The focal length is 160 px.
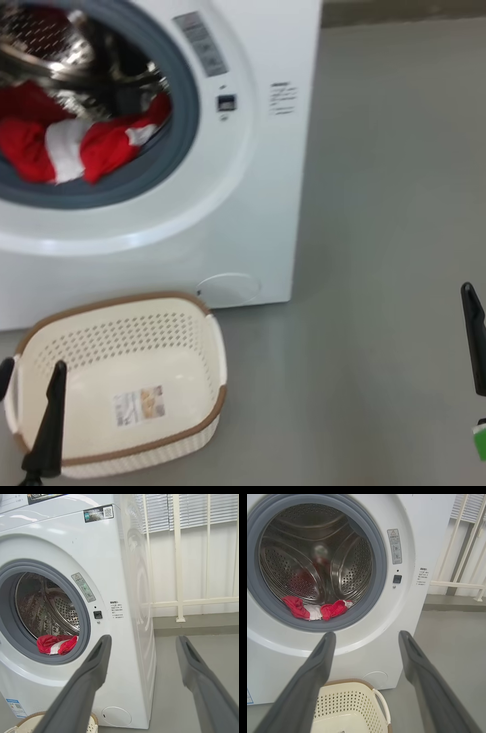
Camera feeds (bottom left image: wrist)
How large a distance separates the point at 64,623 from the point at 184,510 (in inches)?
43.79

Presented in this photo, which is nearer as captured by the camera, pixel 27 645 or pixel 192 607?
pixel 27 645

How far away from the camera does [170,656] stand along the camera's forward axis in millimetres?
999

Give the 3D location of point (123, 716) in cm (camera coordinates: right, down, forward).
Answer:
(1.2, 36.6, 55.5)

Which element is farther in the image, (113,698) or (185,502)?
(185,502)

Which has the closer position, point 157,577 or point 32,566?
point 32,566

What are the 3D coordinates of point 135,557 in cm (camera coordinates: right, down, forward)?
(4.6, -17.0, 50.8)

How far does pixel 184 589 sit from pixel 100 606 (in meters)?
1.070

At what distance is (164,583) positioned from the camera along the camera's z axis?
1343 mm

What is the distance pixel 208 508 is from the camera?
108.2 cm

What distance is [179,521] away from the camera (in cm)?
112.4

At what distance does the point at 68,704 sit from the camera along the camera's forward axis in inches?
2.41

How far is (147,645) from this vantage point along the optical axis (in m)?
0.647

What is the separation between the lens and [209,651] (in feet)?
3.199

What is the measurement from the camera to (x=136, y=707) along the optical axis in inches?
20.68

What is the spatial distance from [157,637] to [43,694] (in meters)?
0.865

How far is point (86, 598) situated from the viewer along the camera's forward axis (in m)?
0.464

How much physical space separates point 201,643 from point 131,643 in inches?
33.19

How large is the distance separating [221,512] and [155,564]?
561 millimetres

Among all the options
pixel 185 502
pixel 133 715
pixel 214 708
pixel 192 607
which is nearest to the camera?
pixel 214 708

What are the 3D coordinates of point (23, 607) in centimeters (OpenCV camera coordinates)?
(-43.8, -2.6, 79.3)

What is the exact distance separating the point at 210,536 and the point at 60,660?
1285 mm

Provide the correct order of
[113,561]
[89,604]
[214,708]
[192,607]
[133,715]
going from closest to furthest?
[214,708] < [113,561] < [89,604] < [133,715] < [192,607]
